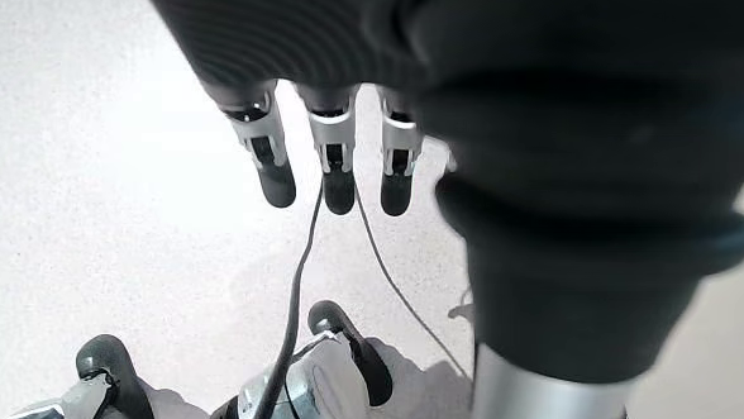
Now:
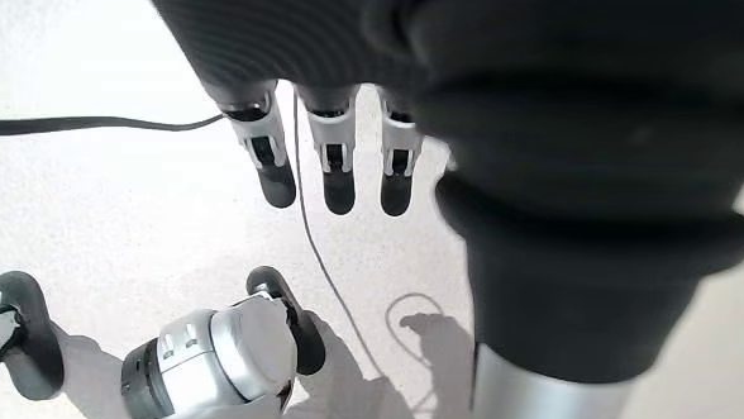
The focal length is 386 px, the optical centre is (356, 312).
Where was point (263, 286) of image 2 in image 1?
[325, 323]
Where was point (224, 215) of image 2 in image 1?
[281, 256]
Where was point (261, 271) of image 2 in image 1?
[321, 307]
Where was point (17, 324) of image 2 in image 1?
[108, 385]
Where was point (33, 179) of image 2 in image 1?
[108, 249]
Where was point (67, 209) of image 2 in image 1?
[141, 272]
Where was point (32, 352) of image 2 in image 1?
[125, 409]
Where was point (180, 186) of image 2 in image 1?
[237, 235]
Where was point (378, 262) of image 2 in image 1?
[439, 279]
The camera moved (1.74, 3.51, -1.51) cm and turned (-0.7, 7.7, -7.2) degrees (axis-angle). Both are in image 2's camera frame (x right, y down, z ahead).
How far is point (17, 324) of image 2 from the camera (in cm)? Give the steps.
Same point in image 1: (108, 385)
Lens distortion: too large to triangulate
Estimated depth ≈ 58.3 cm
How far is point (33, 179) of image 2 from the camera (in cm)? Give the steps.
Same point in image 1: (108, 249)
Lens distortion: too large to triangulate
Estimated depth ≈ 59.9 cm
